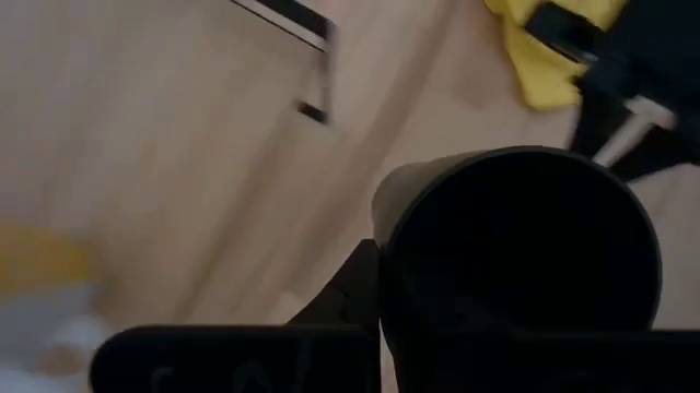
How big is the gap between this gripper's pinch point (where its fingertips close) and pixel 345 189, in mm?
262

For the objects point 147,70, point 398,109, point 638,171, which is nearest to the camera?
point 638,171

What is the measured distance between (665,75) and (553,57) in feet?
0.75

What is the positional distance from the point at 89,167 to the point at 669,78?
1.068ft

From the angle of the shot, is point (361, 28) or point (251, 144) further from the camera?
point (361, 28)

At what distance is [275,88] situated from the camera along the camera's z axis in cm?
22.3

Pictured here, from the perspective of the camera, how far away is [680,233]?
1.287ft

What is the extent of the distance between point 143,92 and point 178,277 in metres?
0.12

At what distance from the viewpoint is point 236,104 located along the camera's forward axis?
0.22 m

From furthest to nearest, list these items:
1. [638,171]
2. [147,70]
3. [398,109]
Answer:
[398,109]
[147,70]
[638,171]

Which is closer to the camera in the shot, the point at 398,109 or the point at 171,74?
the point at 171,74

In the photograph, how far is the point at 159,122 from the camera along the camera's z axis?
216mm

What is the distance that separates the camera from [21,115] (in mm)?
210

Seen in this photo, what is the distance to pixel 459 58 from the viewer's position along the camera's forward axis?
38.8 centimetres

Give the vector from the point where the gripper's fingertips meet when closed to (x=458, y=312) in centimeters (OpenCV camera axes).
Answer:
(0.9, 0.1, -4.7)

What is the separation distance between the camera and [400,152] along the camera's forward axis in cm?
37.5

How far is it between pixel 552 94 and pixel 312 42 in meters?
0.29

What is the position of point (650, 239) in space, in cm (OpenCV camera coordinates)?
(8.3, 1.1, 9.7)

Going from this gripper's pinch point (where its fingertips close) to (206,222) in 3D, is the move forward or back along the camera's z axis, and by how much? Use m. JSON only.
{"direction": "forward", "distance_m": 0.107}

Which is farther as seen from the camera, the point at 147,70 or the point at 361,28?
the point at 361,28

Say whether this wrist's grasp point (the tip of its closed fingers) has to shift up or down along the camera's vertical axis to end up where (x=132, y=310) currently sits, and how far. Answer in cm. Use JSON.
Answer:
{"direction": "down", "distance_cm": 4.7}

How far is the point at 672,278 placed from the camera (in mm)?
388

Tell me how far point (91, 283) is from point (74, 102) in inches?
4.34

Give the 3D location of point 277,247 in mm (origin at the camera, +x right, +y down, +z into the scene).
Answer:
(-77, 48, 361)

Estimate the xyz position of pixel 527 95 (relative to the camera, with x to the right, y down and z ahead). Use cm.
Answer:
(19.1, -11.4, 38.4)

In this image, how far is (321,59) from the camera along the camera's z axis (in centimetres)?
22.6

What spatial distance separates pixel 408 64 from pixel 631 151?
242 mm
